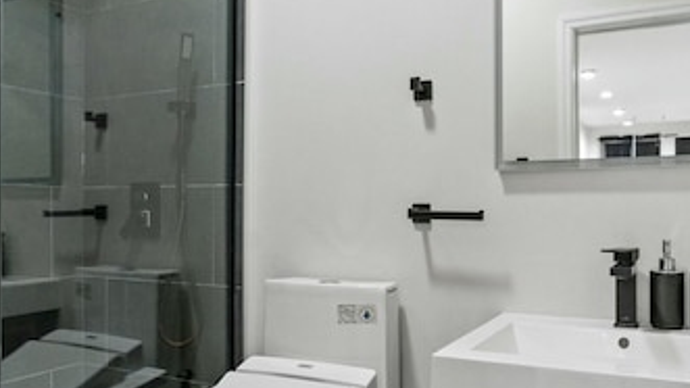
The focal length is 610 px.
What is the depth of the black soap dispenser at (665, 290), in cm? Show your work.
Edges: (667, 239), (667, 330)
True size ≈ 19.7 cm
Size in the image = 330 - 239 = 91 px
Distance from the camera = focal length · true size / size in the image = 610 · 19.7 / 91 = 132.1 cm
